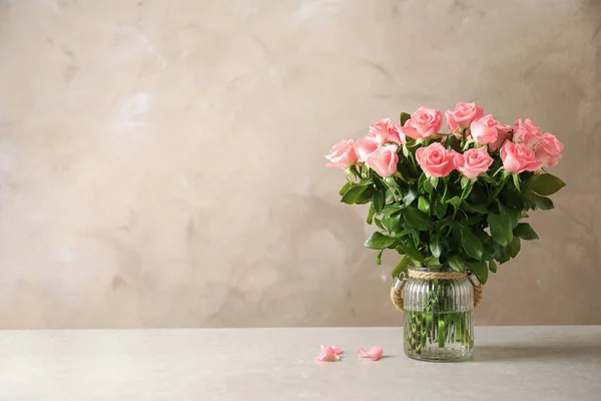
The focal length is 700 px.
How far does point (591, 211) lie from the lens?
6.21ft

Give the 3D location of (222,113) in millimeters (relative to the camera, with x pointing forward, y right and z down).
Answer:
(1893, -209, -233)

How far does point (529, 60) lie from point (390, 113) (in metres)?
0.40

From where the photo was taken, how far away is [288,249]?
6.26 feet

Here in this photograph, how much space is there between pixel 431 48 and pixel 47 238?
115cm

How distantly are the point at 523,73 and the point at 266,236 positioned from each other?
2.67ft

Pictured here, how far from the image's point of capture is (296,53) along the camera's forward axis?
1.88 m

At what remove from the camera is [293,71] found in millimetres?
1887

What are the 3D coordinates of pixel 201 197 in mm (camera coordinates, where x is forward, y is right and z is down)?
(1902, -267, -7)

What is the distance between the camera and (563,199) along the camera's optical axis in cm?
189

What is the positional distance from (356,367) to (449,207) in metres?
0.36

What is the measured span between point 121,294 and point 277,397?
852 mm

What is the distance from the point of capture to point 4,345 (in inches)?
62.2

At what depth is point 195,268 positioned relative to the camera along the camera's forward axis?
1.91 meters

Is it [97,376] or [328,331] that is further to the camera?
[328,331]

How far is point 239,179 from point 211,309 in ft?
1.19

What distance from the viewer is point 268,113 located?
1.89 metres

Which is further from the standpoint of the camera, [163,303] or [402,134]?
[163,303]

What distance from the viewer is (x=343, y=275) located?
6.26 ft

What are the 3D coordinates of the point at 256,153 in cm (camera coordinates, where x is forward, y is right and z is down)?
(190, -12, -13)
